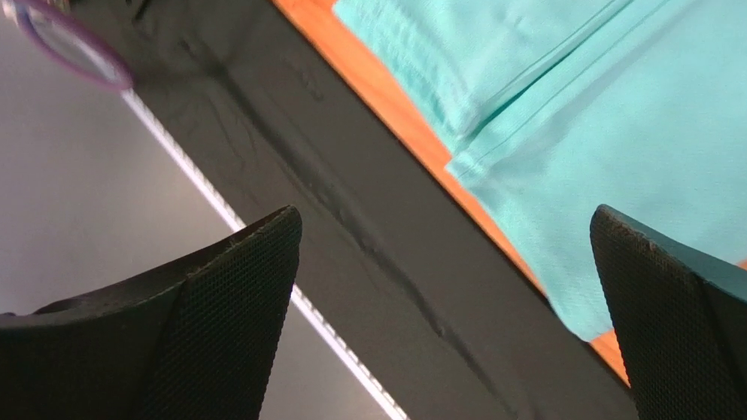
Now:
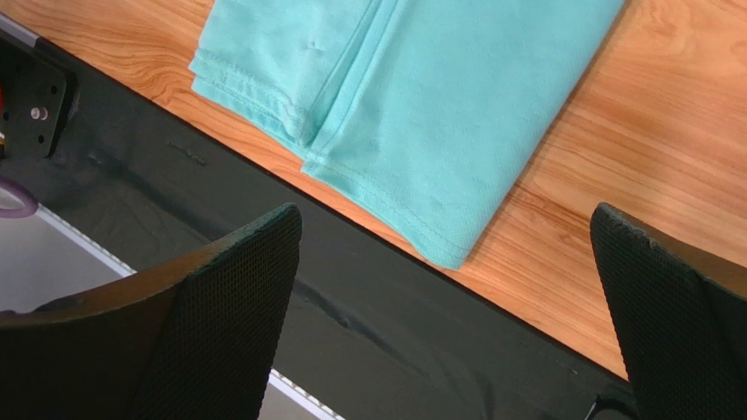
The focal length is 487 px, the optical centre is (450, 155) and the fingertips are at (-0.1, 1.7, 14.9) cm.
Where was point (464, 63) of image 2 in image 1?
[705, 121]
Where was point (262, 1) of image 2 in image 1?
out of view
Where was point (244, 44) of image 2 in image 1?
out of view
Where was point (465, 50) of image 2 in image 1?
[714, 104]
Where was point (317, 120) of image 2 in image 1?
[487, 114]
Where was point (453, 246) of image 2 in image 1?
[600, 322]
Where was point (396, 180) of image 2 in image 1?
[554, 216]
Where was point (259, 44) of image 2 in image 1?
out of view
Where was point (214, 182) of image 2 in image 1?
[328, 125]
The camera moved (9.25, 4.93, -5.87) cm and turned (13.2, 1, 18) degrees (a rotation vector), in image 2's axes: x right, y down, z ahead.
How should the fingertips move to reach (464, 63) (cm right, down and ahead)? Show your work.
In image 1: (705, 121)
Lens distortion: small
With the camera's turn undone = (705, 121) rotated by (-13.2, -1, -18) degrees = (687, 157)
Shift in x = 687 − 464 = 223 px
Pixels from centre = 687 − 450 = 237 px
Depth = (focal length × move right − pixels from centre × move ahead) / shift = (487 × 9.25 − 237 × (-5.87)) / 223 = (4504.75 − (-1391.19)) / 223 = 5895.94 / 223 = 26.4 cm
Right of the camera = (x − centre x) × depth / focal length = (464 − 450) × 26.4 / 487 = 0.8 cm
Down from the camera = (y − centre y) × depth / focal length = (63 − 155) × 26.4 / 487 = -5.0 cm
From the fingertips = (right, down, depth) − fingertips = (0.8, -5.0, 26.4) − (-0.1, 1.7, 14.9) = (0.9, -6.7, 11.5) cm
Would the fingertips close on that exact spot? no
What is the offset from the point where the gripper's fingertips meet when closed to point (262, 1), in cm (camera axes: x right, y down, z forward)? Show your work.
In image 1: out of view, so can't triangulate
Depth ≈ 29.5 cm
Right of the camera = (x − centre x) × depth / focal length = (262 − 450) × 29.5 / 487 = -11.4 cm
Down from the camera = (y − centre y) × depth / focal length = (1 − 155) × 29.5 / 487 = -9.3 cm
From the fingertips = (right, down, depth) − fingertips = (-11.4, -9.3, 29.5) − (-0.1, 1.7, 14.9) = (-11.3, -11.0, 14.6) cm
Would the fingertips close on that exact spot? no
